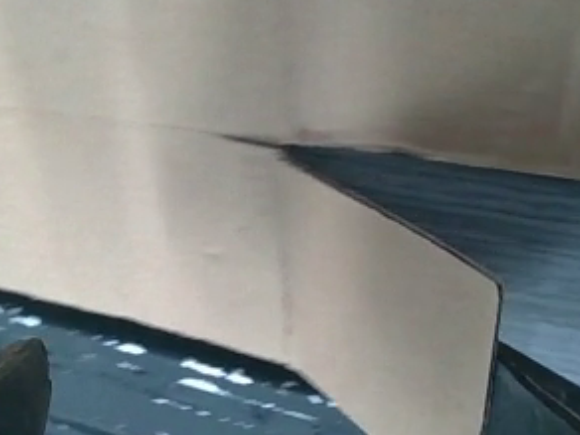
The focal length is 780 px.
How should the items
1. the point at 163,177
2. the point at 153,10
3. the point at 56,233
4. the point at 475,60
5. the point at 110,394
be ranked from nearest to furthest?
1. the point at 475,60
2. the point at 153,10
3. the point at 163,177
4. the point at 56,233
5. the point at 110,394

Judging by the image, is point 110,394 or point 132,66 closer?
point 132,66

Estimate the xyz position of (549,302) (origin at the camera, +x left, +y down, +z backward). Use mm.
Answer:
(-51, 17, -156)

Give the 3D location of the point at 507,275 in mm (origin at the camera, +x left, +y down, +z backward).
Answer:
(-43, 12, -156)

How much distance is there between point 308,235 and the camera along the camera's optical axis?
167 mm

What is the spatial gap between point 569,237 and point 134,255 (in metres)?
0.104

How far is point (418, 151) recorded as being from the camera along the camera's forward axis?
148mm

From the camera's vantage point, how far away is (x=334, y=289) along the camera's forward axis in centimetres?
16.5

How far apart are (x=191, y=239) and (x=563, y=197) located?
84mm

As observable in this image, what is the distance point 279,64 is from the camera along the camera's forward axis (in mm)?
150

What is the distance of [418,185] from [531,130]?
25 millimetres

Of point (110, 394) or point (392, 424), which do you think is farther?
point (110, 394)

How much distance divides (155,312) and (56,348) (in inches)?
1.98

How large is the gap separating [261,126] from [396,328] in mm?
49

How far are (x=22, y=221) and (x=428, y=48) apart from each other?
0.121 m

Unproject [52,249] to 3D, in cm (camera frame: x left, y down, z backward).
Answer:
(6.4, 0.9, -20.7)

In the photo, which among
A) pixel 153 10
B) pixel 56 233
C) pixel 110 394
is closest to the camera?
pixel 153 10

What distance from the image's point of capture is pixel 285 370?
19.9 cm

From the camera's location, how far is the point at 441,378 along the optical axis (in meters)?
0.146

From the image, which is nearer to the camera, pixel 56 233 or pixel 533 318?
pixel 533 318

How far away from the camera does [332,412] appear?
200 mm

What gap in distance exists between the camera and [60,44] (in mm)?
169

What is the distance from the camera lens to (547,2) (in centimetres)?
12.6
